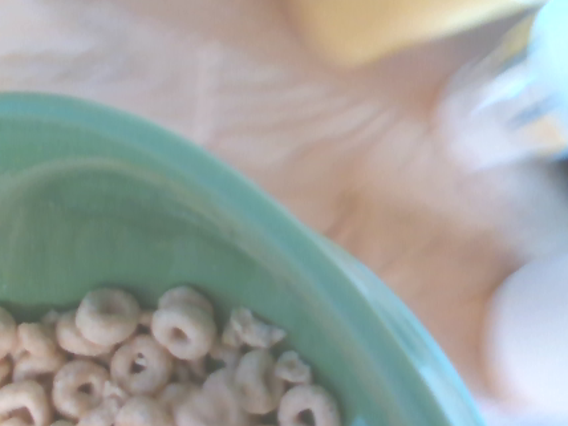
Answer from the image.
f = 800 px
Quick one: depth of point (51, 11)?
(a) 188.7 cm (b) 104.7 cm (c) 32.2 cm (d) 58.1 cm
(c) 32.2 cm
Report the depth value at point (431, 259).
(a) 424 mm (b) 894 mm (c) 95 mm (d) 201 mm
(a) 424 mm
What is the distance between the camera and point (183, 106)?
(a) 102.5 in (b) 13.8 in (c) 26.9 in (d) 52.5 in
(b) 13.8 in
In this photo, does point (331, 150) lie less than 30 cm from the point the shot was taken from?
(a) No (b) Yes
(a) No
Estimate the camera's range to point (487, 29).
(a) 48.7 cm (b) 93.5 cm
(a) 48.7 cm
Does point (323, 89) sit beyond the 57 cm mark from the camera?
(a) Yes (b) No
(b) No
